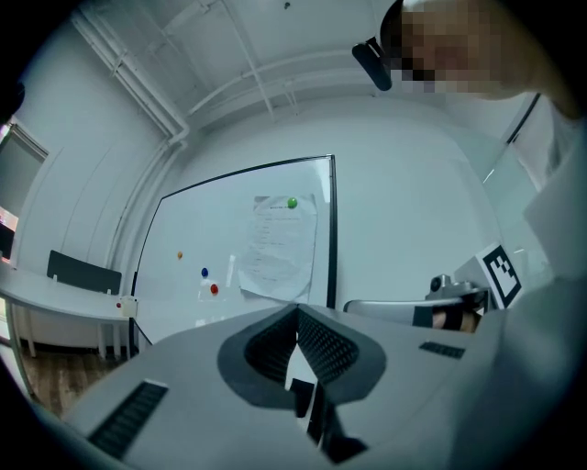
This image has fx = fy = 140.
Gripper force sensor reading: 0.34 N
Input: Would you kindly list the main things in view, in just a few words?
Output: Whiteboard, paper, magnets, tables, chair, gripper, person
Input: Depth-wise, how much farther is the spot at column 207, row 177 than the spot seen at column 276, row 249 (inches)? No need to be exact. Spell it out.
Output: thirty-six inches
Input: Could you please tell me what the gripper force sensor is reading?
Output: The gripper force sensor is reading 0.34 N.
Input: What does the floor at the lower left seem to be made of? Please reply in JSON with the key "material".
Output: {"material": "wood or a wood-look material"}
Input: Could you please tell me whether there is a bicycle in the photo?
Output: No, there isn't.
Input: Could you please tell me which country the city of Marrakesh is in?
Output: Morocco
